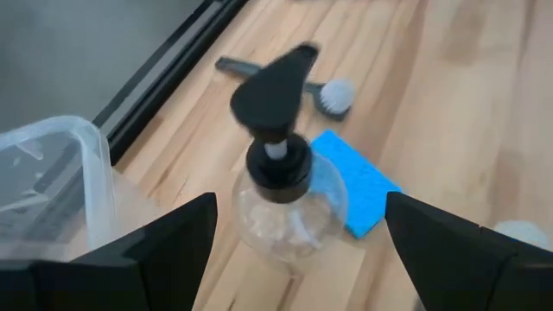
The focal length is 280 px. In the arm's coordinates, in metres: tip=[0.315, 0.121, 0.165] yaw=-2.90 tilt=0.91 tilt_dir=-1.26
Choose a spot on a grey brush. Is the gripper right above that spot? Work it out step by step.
Grey brush: at (333, 93)
Where the gripper would land: (306, 243)
Error right in the picture ≈ 0.037 m
Error up in the picture ≈ 0.180 m
Picture right, in the arm's axes = (cos(yaw), sin(yaw)) = (cos(-2.90), sin(-2.90)) = (-0.971, -0.239)
Picture up, in the arm's axes = (-sin(yaw), cos(yaw)) = (0.239, -0.971)
Move = error right × picture right + error up × picture up = 0.037 × (-0.971, -0.239) + 0.180 × (0.239, -0.971) = (0.007, -0.184) m
Target = tip + move = (0.315, 0.121) + (0.007, -0.184) = (0.322, -0.063) m
Length of the move = √(0.007² + (-0.184)²) = 0.184 m
Lined up (within 0.02 m)? 0.184 ≥ 0.02, so no
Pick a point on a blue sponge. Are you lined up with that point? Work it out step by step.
Blue sponge: at (369, 185)
Where the gripper would land: (306, 243)
Error right in the picture ≈ 0.064 m
Error up in the picture ≈ 0.080 m
Picture right, in the arm's axes = (cos(yaw), sin(yaw)) = (cos(-2.90), sin(-2.90)) = (-0.971, -0.239)
Picture up, in the arm's axes = (-sin(yaw), cos(yaw)) = (0.239, -0.971)
Move = error right × picture right + error up × picture up = 0.064 × (-0.971, -0.239) + 0.080 × (0.239, -0.971) = (-0.043, -0.093) m
Target = tip + move = (0.315, 0.121) + (-0.043, -0.093) = (0.272, 0.028) m
Length of the move = √((-0.043)² + (-0.093)²) = 0.102 m
Lined up (within 0.02 m)? 0.102 ≥ 0.02, so no
